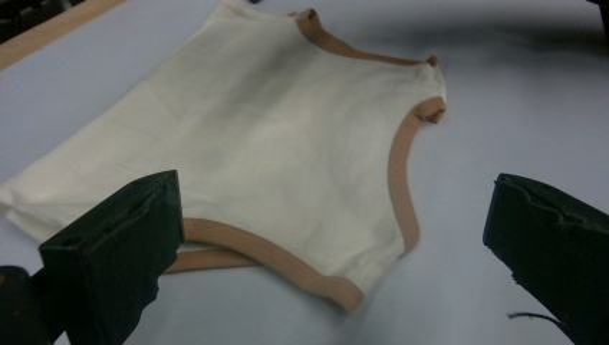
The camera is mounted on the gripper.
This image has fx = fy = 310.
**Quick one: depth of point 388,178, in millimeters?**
194 millimeters

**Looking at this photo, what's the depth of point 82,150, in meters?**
0.221 meters

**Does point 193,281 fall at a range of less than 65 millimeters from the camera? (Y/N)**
N

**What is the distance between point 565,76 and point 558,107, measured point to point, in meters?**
0.046 meters

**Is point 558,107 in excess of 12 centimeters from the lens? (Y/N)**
Y

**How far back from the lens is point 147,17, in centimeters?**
34.1 centimeters

